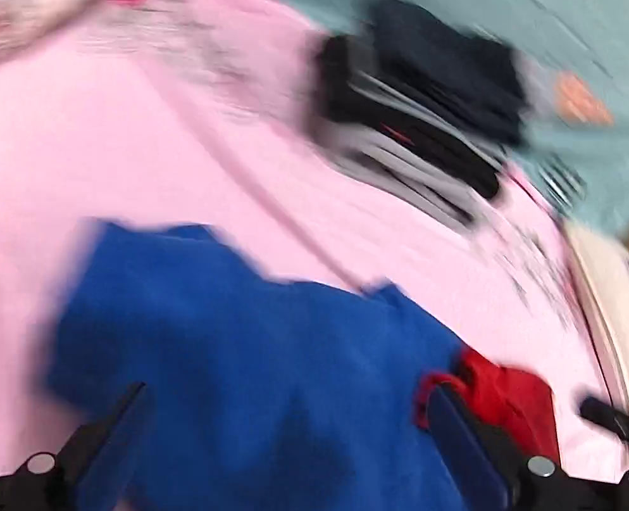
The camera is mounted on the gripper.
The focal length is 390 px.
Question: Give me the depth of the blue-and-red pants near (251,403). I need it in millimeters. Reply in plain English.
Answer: Looks like 170 millimetres.

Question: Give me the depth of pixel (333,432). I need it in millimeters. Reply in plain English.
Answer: Looks like 192 millimetres.

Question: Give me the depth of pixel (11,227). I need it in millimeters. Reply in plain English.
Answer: Looks like 183 millimetres.

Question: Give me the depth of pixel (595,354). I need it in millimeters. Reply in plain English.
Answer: Looks like 636 millimetres.

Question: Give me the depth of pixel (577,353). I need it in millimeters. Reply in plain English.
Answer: Looks like 562 millimetres.

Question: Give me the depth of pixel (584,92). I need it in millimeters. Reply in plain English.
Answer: Looks like 603 millimetres.

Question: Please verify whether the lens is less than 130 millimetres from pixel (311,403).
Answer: No

